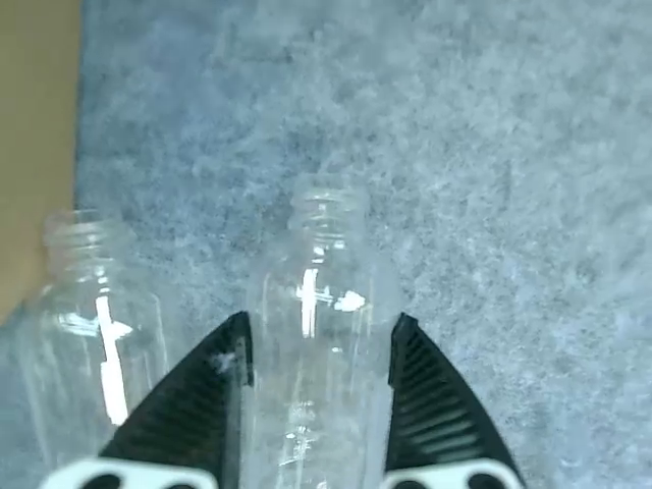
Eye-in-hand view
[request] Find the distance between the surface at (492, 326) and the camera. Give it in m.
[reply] Somewhere near 0.152 m.
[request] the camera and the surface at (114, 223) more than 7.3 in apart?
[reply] nope
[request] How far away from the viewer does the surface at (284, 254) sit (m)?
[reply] 0.136 m, roughly.
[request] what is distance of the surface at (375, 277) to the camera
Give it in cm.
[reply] 13.7 cm or so.
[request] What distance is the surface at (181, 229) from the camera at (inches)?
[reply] The camera is 5.5 in from the surface at (181, 229).
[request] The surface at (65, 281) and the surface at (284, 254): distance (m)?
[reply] Close to 0.063 m.
